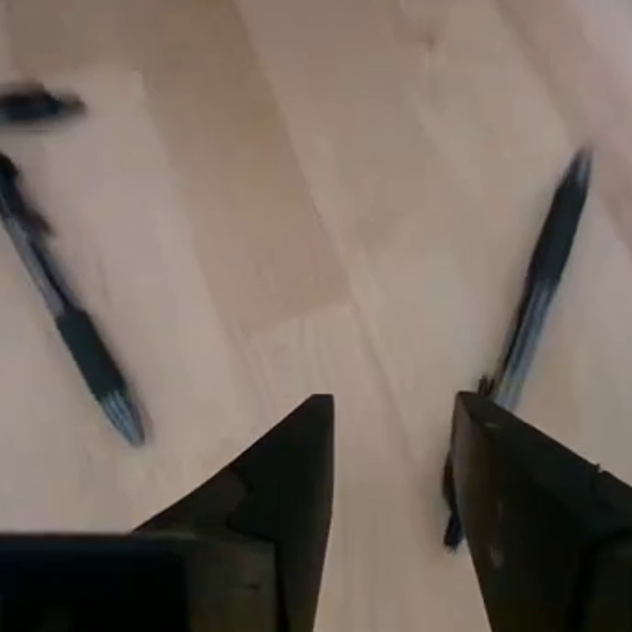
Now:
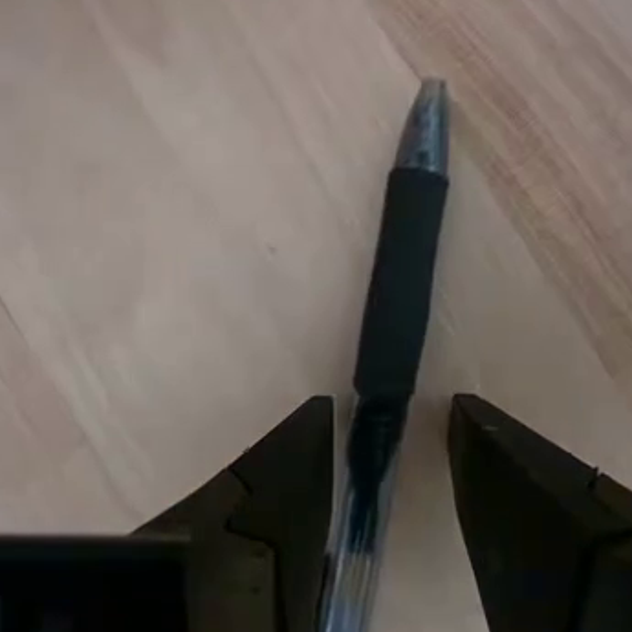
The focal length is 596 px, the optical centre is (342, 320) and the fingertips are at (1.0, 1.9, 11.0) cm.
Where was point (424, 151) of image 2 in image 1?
[576, 181]
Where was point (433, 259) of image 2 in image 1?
[572, 240]
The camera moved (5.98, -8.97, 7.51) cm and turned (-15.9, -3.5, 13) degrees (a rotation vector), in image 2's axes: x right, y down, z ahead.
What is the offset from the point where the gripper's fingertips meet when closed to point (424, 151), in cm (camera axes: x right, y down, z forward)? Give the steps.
Same point in image 1: (576, 181)
Lens distortion: small
Without the rotation = (576, 181) rotated by (15.9, 3.5, -13) degrees = (588, -81)
Shift in y = -81 - 151 = -232 px
Pixels from centre = -81 - 320 = -401 px
Depth = (focal length * move down - pixels from centre * move ahead) / shift = (596 * (-8.97) - (-401) * 7.51) / (-232) = (-5346.12 - (-3011.51)) / (-232) = -2334.61 / (-232) = 10.1 cm
Right of the camera = (x - centre x) * depth / focal length = (424 - 342) * 10.1 / 596 = 1.4 cm
Down from the camera = (y - centre y) * depth / focal length = (151 - 320) * 10.1 / 596 = -2.9 cm
From the fingertips = (right, down, depth) - fingertips = (1.4, -2.9, 10.1) - (1.0, 1.9, 11.0) = (0.4, -4.8, -0.9) cm
Would closing now pinch that exact spot? no
